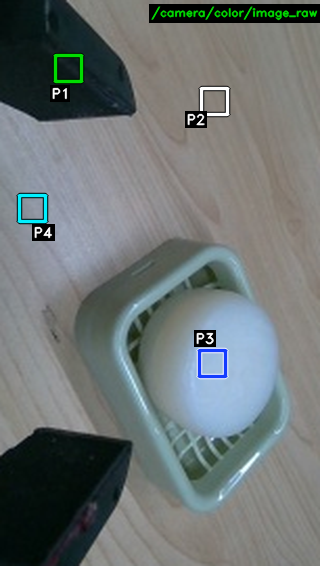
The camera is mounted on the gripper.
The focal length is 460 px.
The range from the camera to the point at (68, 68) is 6.9 cm.
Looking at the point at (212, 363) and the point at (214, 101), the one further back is the point at (214, 101).
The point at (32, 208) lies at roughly 19.9 cm from the camera.
